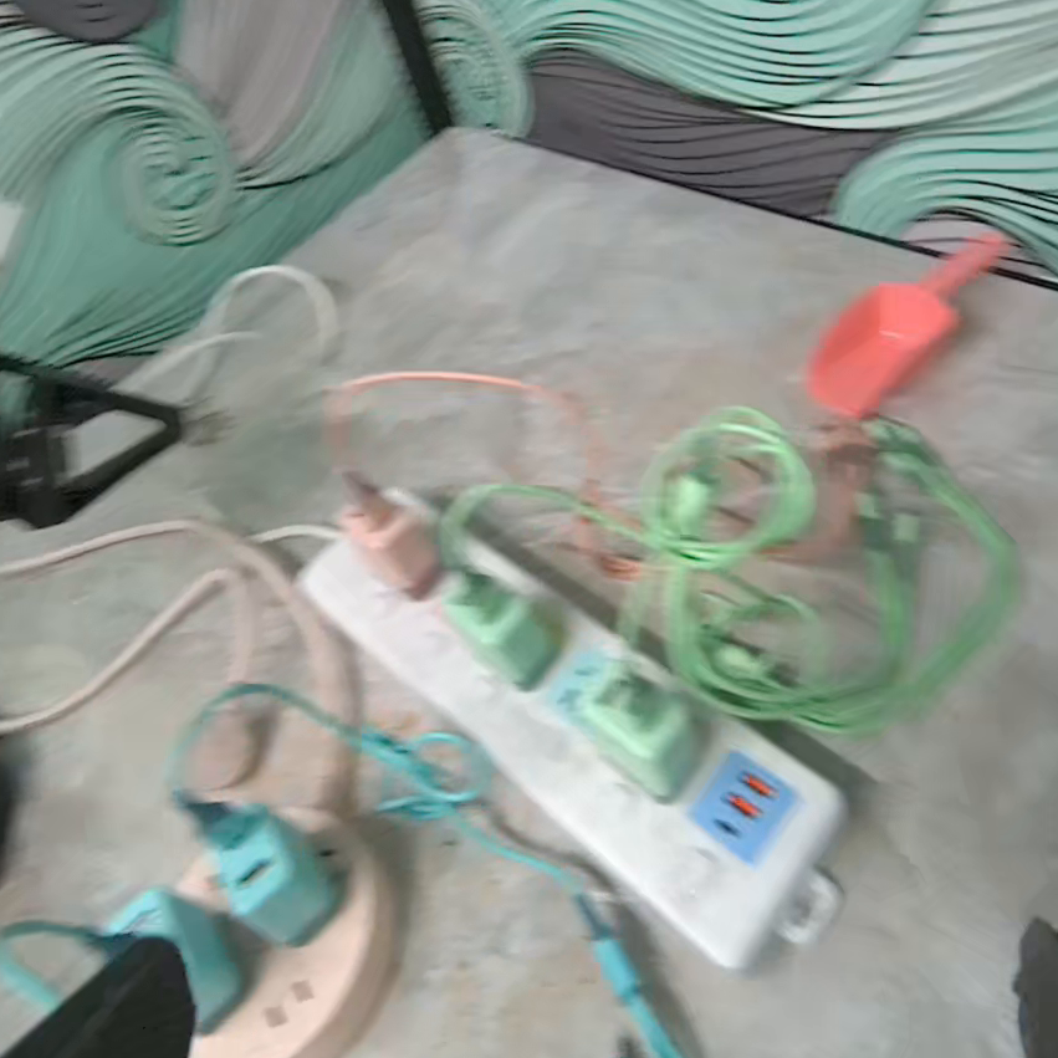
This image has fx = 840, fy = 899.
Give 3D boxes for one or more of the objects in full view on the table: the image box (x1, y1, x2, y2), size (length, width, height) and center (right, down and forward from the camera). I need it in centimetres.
- red plastic scoop: [808, 232, 1010, 418], [14.4, 5.2, 3.2], [22.6, -11.2, 47.5] cm

